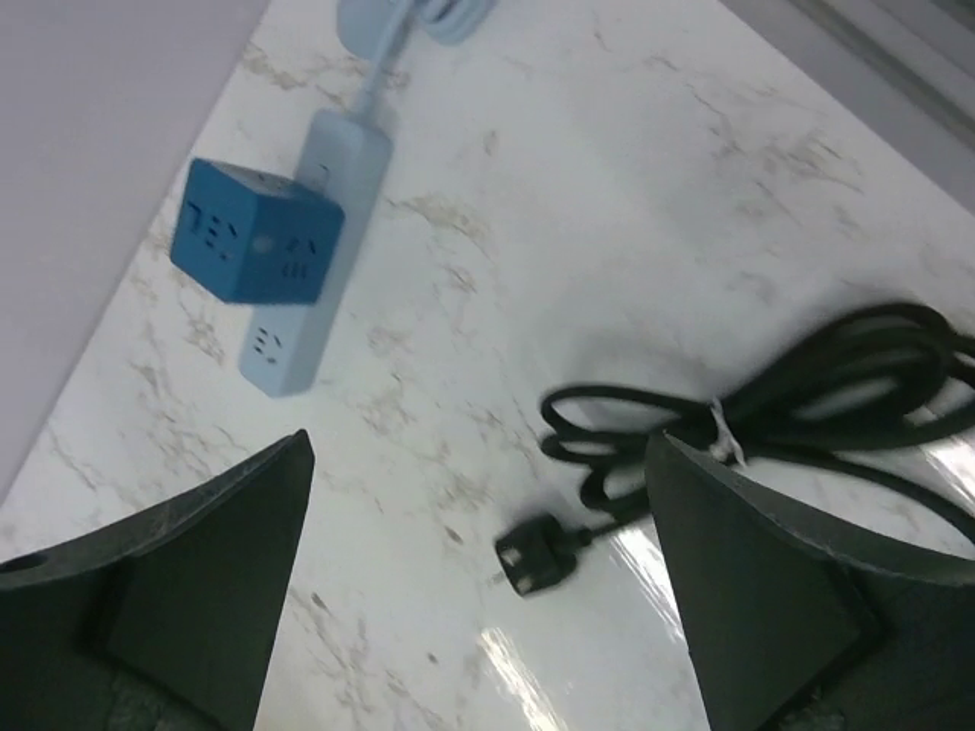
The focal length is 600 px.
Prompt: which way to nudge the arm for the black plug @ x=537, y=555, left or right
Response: For the black plug @ x=537, y=555, it's right.

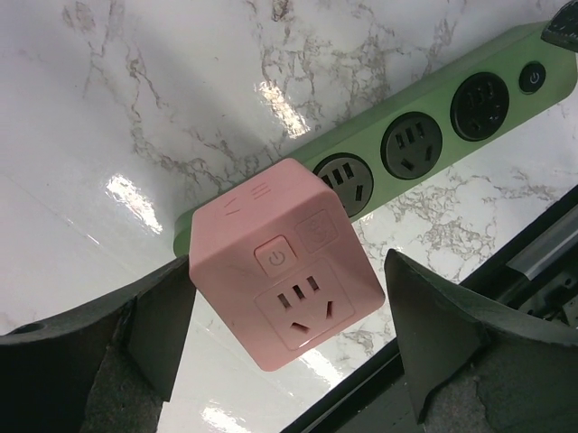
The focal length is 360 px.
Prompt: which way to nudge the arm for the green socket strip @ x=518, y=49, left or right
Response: For the green socket strip @ x=518, y=49, it's right.

